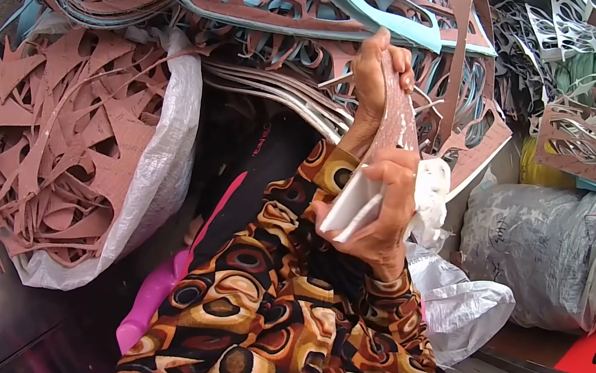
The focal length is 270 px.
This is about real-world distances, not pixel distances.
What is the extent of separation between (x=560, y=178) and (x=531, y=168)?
0.327 meters

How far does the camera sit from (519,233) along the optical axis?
0.631 m

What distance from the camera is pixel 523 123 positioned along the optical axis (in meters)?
1.024

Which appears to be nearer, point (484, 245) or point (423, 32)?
point (423, 32)

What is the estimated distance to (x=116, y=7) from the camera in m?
0.259

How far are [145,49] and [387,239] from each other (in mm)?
488

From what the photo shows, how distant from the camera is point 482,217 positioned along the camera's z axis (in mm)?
825

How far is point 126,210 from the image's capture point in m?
0.290

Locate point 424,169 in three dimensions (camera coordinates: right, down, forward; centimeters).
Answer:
(16.5, -2.0, 32.9)

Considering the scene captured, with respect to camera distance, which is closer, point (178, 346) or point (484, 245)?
point (178, 346)

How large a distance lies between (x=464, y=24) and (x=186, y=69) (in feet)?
1.889

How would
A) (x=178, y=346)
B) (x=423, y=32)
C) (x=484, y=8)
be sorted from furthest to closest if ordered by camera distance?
(x=484, y=8), (x=423, y=32), (x=178, y=346)

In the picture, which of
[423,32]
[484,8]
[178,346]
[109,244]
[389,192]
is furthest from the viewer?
[484,8]

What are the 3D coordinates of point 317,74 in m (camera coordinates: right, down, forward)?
(0.041, -0.241, 0.554)

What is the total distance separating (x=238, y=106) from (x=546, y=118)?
0.934m

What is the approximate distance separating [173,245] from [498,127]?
3.670ft

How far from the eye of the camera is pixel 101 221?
1.116ft

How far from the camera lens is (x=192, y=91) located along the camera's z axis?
35.8cm

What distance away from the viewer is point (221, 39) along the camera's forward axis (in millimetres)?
459

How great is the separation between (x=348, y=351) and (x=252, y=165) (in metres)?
0.340

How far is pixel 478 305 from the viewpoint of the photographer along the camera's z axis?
35.1cm

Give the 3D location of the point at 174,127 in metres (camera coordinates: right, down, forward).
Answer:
(-0.164, -0.074, 0.327)

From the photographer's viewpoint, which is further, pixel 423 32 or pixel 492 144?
pixel 492 144
